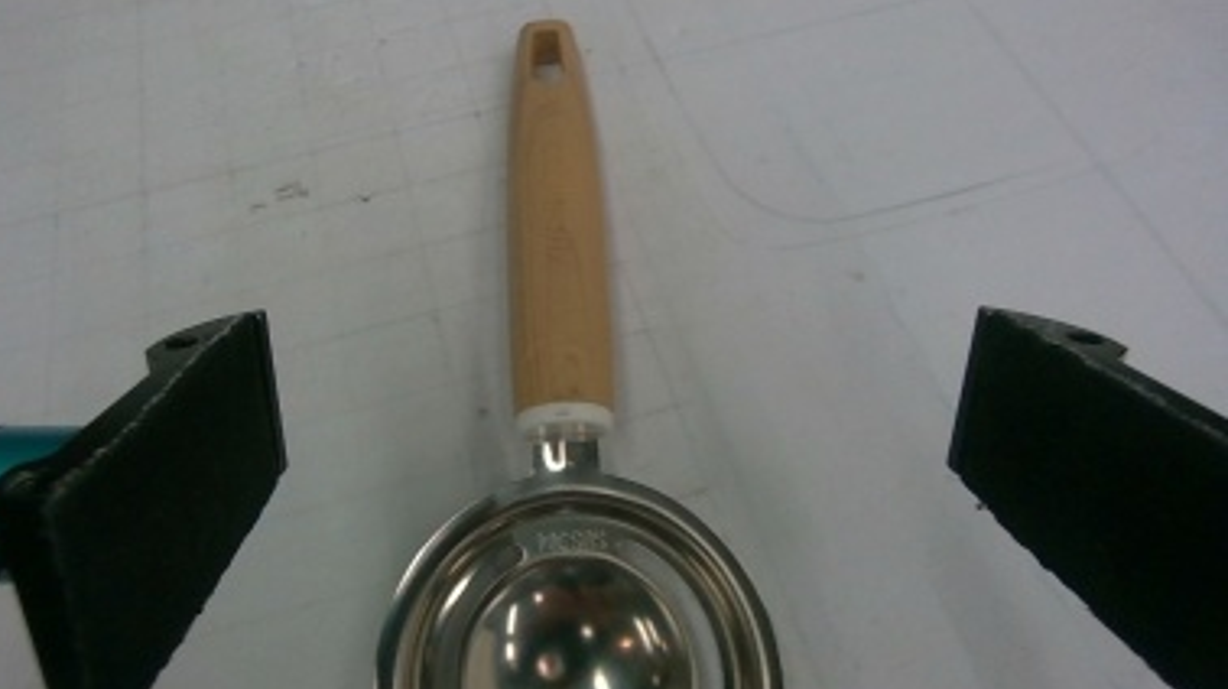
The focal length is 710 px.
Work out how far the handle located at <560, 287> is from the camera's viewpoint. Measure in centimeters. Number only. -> 15.4
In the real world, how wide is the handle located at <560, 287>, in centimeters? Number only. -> 2.1
